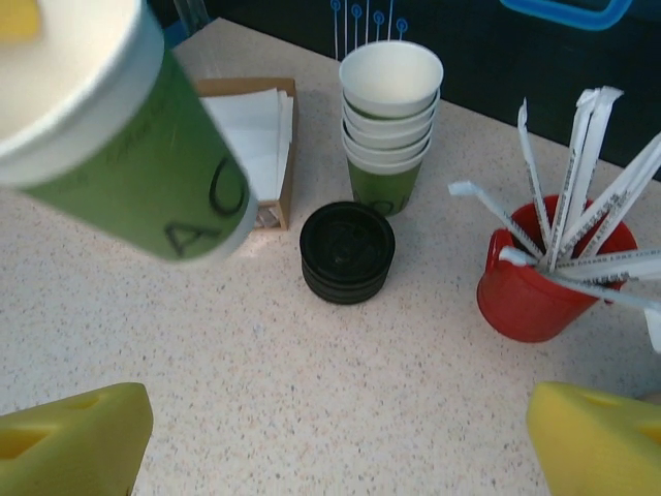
Suppose the robot is aiming for the black lid but is positioned above the red cup by mistake. To fix this, should it move right or left?
Left
Asked to hand over the left-hand one of the two as seen in the picture, which would you give, the red cup or the black lid?
The black lid
